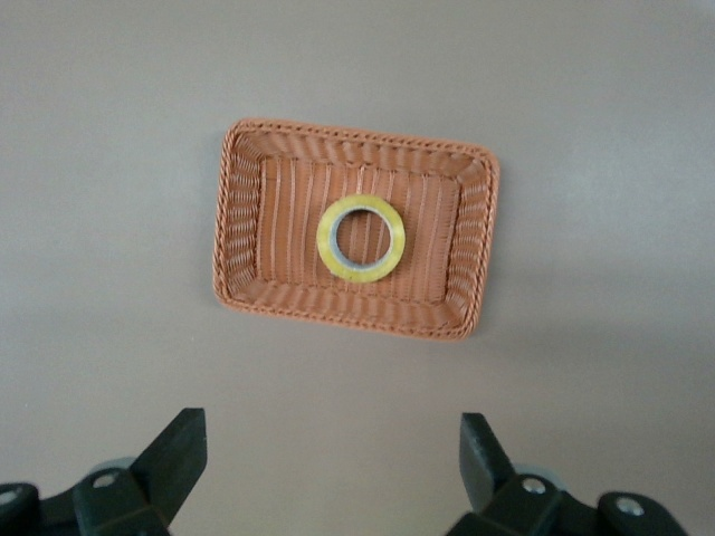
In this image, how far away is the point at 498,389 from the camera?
616mm

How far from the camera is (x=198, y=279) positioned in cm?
62.5

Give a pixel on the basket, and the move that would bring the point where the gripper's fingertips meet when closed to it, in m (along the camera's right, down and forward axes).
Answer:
[240,223], offset (-0.151, -0.128, 0.417)

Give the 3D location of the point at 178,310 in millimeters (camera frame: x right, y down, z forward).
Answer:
(-268, 56, 633)

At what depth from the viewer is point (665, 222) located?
57.4 cm

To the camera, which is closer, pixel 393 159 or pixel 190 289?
pixel 393 159

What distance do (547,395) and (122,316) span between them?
0.631 m

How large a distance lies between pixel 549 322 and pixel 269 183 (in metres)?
0.433

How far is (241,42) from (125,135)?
0.209 metres

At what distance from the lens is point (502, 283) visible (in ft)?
1.962

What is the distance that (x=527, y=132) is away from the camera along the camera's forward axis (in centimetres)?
57.0

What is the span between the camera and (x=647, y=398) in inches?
23.78

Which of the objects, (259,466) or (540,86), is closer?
(540,86)

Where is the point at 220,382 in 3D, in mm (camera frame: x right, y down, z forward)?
(-209, 163, 642)

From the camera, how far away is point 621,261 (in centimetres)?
58.4

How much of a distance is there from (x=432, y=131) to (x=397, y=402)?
384mm

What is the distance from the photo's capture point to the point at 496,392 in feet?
2.023

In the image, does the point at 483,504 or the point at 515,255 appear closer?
the point at 483,504
